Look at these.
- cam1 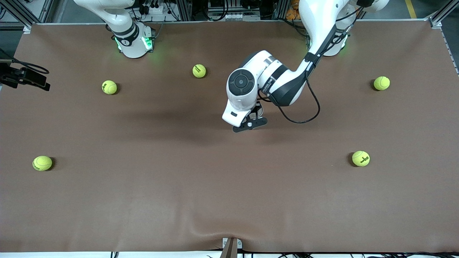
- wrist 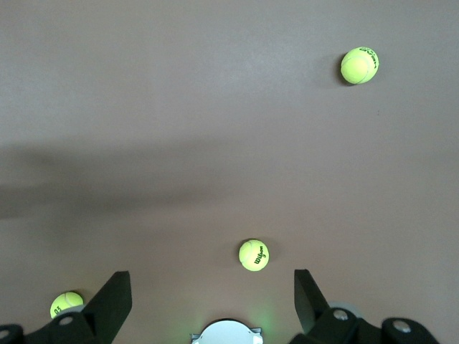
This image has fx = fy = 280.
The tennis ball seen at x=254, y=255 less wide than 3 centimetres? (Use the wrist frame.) no
